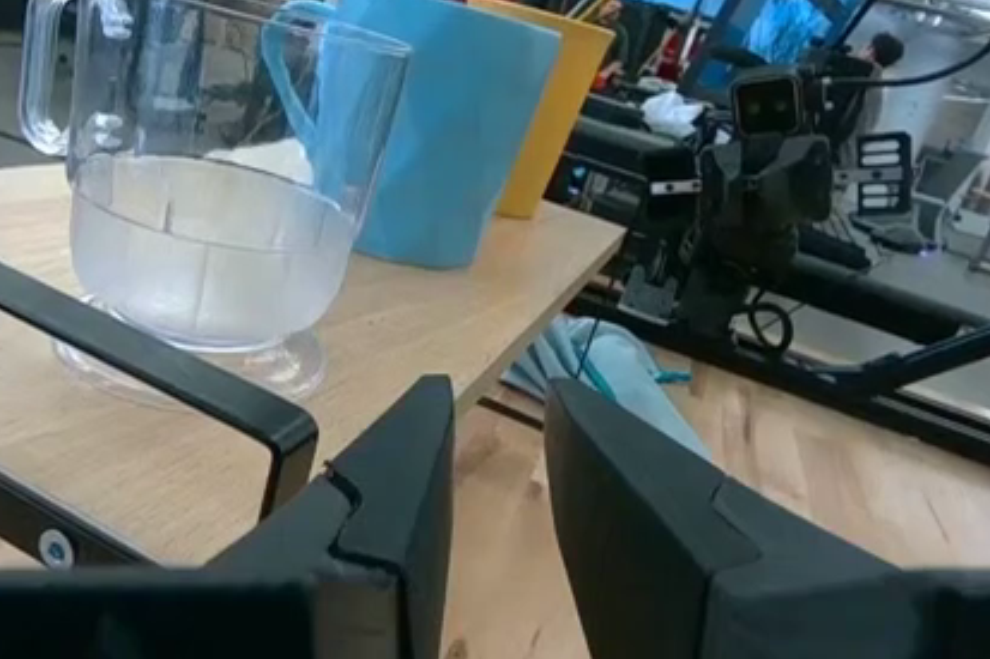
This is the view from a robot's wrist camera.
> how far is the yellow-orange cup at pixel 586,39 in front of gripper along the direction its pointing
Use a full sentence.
The axial distance from the jaws to the yellow-orange cup at pixel 586,39 is 0.359 metres.
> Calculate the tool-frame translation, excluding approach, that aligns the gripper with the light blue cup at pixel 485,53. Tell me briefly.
Go 0.009 metres right and 0.034 metres up.
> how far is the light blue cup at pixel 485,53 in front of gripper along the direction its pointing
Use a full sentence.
The axial distance from the jaws to the light blue cup at pixel 485,53 is 0.192 metres.
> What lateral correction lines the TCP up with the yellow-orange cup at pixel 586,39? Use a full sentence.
The off-center distance of the yellow-orange cup at pixel 586,39 from the gripper centerline is 0.076 metres right.
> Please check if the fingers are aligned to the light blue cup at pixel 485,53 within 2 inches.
yes
